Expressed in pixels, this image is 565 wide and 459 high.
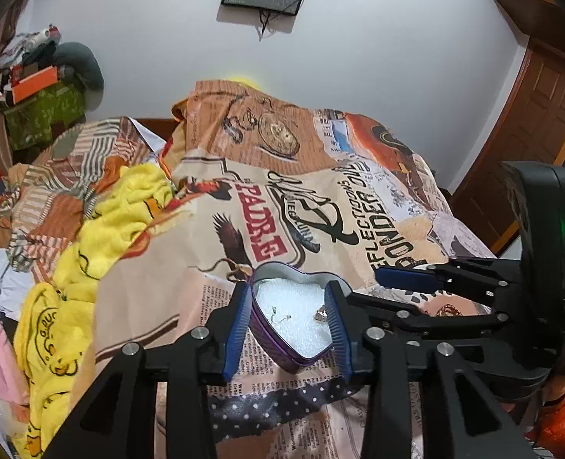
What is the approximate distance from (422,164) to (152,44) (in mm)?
1474

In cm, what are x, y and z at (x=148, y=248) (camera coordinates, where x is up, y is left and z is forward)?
(-2.1, 14.5, 22.9)

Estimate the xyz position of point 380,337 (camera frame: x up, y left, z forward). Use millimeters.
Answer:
(-38, -35, 73)

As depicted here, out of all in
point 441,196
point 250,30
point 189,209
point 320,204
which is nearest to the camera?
point 189,209

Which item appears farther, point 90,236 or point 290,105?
point 290,105

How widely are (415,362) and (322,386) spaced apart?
0.142 meters

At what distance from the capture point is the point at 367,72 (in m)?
1.179

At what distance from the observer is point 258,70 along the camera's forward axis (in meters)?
1.133

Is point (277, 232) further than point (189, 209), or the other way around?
point (277, 232)

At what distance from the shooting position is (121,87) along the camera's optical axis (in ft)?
3.307

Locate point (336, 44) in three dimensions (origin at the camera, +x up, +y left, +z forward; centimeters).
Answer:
(106.7, -30.1, 104.0)

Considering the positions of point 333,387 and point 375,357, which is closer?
point 375,357

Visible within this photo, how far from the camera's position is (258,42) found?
100.9 centimetres

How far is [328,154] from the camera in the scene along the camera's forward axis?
63.6 centimetres

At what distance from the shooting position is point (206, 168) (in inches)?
17.10

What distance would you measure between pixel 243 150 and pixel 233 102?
13.6 cm

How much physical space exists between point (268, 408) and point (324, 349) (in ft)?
0.222

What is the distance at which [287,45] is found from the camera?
1.037m

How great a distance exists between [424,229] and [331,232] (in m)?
0.158

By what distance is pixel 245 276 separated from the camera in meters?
0.243

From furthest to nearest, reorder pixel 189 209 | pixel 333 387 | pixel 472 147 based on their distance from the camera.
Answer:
pixel 472 147 > pixel 189 209 > pixel 333 387

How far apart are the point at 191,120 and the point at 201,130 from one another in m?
0.059

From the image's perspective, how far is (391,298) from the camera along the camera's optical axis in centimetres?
23.6
